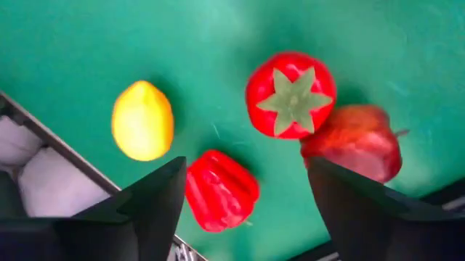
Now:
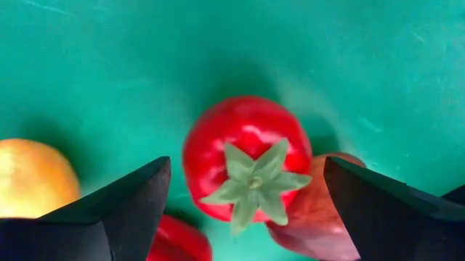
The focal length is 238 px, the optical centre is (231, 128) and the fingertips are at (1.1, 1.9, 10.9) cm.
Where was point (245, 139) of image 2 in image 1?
[288, 72]
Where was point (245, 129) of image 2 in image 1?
[287, 66]
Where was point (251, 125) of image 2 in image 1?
[292, 64]
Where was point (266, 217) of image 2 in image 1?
[300, 130]
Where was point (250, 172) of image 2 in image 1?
[289, 91]
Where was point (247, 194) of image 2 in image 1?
[287, 107]
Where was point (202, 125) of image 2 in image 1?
[260, 69]
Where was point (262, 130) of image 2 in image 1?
[299, 68]
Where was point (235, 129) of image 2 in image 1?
[281, 65]
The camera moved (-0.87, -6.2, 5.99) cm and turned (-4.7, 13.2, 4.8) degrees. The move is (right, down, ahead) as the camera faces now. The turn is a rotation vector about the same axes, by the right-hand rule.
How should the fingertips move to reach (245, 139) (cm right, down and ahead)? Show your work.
Match in image 1: (288, 72)
Lens distortion: small
Corrected for the turn = (288, 72) rotated by (4.7, -13.2, -4.8) degrees = (227, 50)
Shift in y = 50 - 139 = -89 px
Pixels from centre = 50 - 128 = -78 px
Depth = (focal length * move down - pixels from centre * move ahead) / shift = (238 * (-6.2) - (-78) * 5.99) / (-89) = (-1475.6 - (-467.22)) / (-89) = -1008.38 / (-89) = 11.3 cm
Right of the camera = (x - centre x) * depth / focal length = (245 - 231) * 11.3 / 238 = 0.7 cm
Down from the camera = (y - centre y) * depth / focal length = (139 - 128) * 11.3 / 238 = 0.5 cm
From the fingertips = (right, down, depth) - fingertips = (0.7, 0.5, 11.3) - (1.1, 1.9, 10.9) = (-0.4, -1.4, 0.4) cm
Between the fingers? maybe
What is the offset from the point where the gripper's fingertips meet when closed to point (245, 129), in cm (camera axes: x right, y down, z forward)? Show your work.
Match in image 1: (287, 66)
Lens distortion: small
Corrected for the turn = (287, 66) rotated by (4.7, -13.2, -4.8) degrees = (226, 44)
Shift in y = 44 - 129 = -85 px
Pixels from centre = 44 - 128 = -84 px
Depth = (focal length * move down - pixels from centre * move ahead) / shift = (238 * (-6.2) - (-84) * 5.99) / (-85) = (-1475.6 - (-503.16)) / (-85) = -972.44 / (-85) = 11.4 cm
Right of the camera = (x - centre x) * depth / focal length = (245 - 231) * 11.4 / 238 = 0.7 cm
Down from the camera = (y - centre y) * depth / focal length = (129 - 128) * 11.4 / 238 = 0.0 cm
From the fingertips = (right, down, depth) - fingertips = (0.7, 0.0, 11.4) - (1.1, 1.9, 10.9) = (-0.4, -1.9, 0.5) cm
Between the fingers? maybe
